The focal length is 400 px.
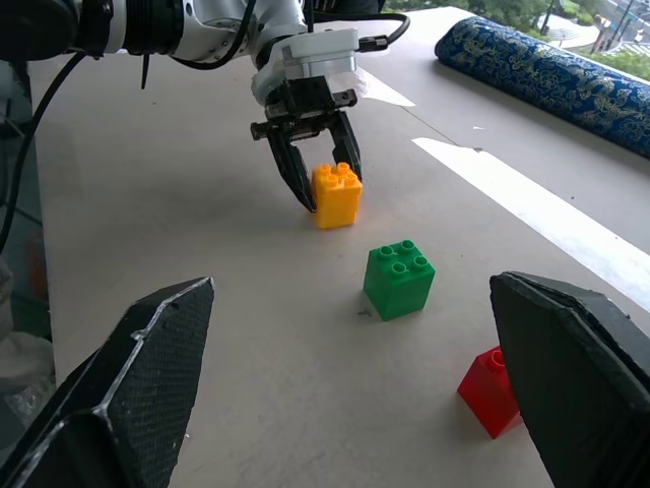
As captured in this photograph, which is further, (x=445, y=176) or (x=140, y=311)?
(x=445, y=176)

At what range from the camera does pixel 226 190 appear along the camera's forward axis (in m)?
0.34

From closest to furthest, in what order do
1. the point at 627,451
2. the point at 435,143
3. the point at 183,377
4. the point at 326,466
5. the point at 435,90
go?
the point at 627,451
the point at 183,377
the point at 326,466
the point at 435,143
the point at 435,90

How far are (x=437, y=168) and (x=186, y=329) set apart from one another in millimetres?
334

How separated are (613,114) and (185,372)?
1.601 ft

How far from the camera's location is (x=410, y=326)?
9.77 inches

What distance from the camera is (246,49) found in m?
0.33

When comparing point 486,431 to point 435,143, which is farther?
point 435,143

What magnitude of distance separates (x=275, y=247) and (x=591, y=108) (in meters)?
0.38

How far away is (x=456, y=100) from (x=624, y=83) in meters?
0.17

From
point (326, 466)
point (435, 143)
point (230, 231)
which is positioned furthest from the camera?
point (435, 143)

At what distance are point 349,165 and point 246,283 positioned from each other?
0.12m

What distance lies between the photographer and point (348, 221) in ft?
1.01

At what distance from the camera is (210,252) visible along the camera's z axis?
0.947 ft

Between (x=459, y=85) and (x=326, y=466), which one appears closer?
(x=326, y=466)

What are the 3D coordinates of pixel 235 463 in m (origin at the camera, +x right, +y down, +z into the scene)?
(-0.041, 0.105, 0.192)

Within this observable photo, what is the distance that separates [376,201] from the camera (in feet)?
1.09

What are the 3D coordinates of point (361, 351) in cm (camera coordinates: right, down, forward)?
(2.4, 6.2, 23.5)

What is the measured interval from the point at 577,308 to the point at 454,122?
1.358 feet

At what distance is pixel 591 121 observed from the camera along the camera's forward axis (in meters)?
0.42

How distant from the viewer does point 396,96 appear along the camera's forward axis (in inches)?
19.20

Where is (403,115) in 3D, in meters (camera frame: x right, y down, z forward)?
(0.094, -0.147, 0.450)

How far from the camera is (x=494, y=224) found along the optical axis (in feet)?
1.04
